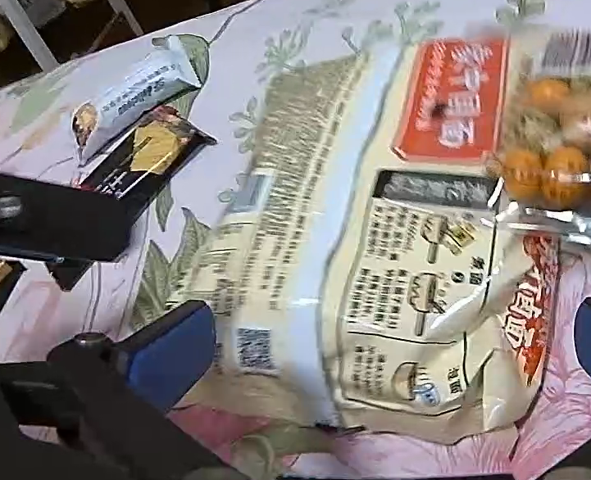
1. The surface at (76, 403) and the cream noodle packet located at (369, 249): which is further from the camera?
The cream noodle packet located at (369, 249)
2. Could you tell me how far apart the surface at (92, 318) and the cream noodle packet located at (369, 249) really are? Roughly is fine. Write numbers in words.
Sixteen centimetres
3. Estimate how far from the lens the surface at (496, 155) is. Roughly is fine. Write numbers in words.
Nineteen centimetres
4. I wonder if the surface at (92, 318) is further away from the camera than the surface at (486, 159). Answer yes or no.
Yes
